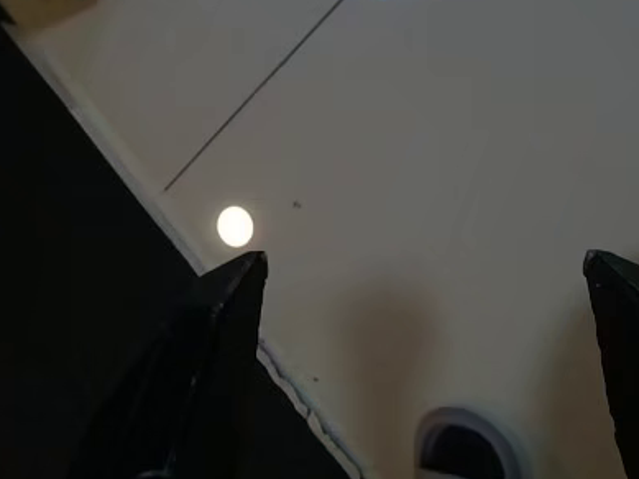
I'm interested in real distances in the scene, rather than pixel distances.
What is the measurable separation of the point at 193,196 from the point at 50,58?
246 millimetres

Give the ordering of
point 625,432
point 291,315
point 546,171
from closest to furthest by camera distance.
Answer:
1. point 625,432
2. point 546,171
3. point 291,315

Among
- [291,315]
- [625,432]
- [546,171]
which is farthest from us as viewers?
[291,315]

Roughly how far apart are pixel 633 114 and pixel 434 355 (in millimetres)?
288

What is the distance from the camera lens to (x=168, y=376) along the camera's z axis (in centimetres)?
8.1

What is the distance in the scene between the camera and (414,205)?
0.647 metres

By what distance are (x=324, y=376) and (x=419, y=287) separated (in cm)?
13.9

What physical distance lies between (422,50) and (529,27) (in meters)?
0.102

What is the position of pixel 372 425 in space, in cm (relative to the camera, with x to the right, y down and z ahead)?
(5.3, 18.6, 68.1)

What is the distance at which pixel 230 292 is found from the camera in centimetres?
9.7

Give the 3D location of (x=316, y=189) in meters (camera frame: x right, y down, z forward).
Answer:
(-0.002, -0.051, 0.691)

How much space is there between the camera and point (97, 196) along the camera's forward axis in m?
0.803

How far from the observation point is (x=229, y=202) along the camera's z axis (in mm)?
734

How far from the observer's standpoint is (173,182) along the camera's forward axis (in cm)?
76.1

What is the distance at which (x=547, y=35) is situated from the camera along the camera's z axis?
58.0 cm

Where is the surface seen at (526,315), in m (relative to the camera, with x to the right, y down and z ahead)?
(0.190, 0.071, 0.607)

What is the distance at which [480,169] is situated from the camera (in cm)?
61.8

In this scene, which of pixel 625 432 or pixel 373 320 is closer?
pixel 625 432

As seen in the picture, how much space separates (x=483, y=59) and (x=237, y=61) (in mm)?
262

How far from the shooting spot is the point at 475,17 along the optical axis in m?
0.606

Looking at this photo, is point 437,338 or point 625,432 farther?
point 437,338

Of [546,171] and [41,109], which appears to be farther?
[41,109]
